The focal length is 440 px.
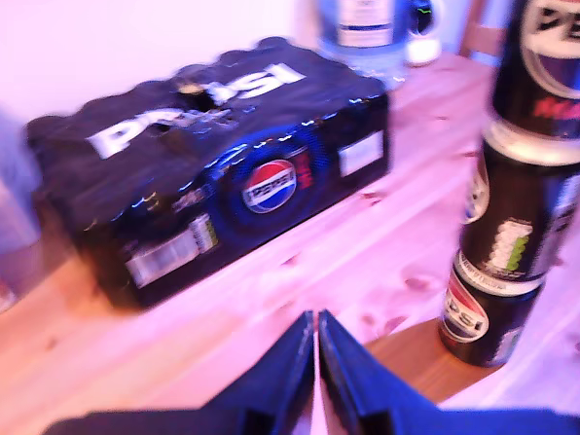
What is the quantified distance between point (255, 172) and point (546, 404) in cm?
33.3

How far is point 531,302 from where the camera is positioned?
32.0cm

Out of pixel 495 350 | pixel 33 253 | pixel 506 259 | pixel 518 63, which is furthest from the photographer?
pixel 33 253

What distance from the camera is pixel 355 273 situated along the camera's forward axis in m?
0.471

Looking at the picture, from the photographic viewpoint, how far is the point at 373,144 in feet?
1.782

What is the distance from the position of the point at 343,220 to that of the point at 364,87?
0.161 meters

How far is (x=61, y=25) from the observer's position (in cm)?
53.8

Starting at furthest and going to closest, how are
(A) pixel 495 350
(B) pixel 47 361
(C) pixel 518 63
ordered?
(B) pixel 47 361
(A) pixel 495 350
(C) pixel 518 63

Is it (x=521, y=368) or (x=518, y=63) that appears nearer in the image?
(x=518, y=63)

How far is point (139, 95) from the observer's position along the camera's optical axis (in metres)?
0.565

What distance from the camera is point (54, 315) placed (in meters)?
0.472

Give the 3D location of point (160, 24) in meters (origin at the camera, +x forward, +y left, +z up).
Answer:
(0.603, 0.174, 0.258)

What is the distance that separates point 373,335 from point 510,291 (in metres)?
0.146

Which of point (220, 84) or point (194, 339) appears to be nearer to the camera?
point (194, 339)

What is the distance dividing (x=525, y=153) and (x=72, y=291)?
1.528 feet

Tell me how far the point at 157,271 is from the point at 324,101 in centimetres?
26.3

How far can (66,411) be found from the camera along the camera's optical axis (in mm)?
390

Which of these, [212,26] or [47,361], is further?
[212,26]

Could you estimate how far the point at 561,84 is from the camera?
0.202m

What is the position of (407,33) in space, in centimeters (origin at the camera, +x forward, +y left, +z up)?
(70.5, -18.6, 29.2)

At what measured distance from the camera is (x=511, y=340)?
0.349 metres

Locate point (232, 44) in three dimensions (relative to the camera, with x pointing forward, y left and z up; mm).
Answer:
(678, 87, 262)

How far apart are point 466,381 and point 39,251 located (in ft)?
1.650
